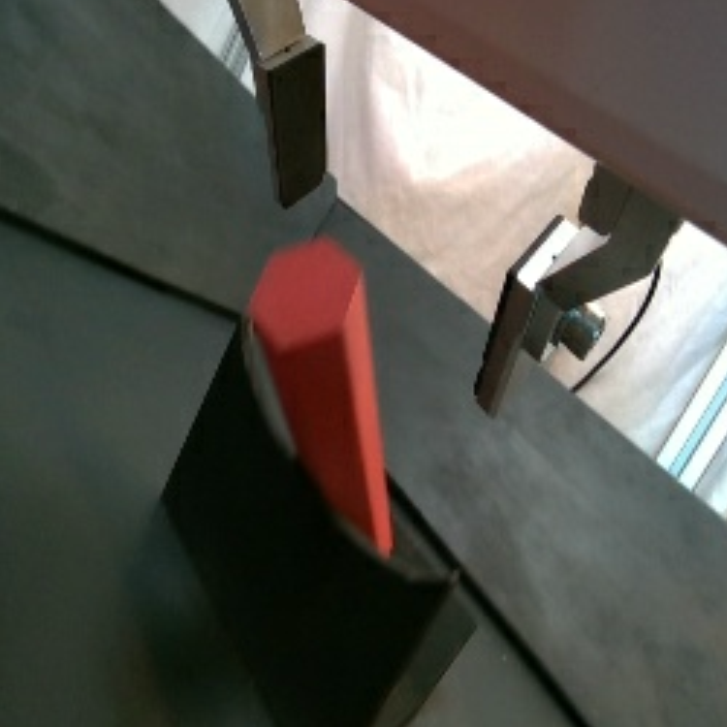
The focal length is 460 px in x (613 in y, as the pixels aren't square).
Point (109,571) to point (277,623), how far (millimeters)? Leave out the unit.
62
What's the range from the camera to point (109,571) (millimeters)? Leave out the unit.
162
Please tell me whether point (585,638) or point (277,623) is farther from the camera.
point (585,638)
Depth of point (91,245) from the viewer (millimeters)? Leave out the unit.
344
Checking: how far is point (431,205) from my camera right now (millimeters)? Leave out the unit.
661
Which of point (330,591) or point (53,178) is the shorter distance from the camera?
point (330,591)
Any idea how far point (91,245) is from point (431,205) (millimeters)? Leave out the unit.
454
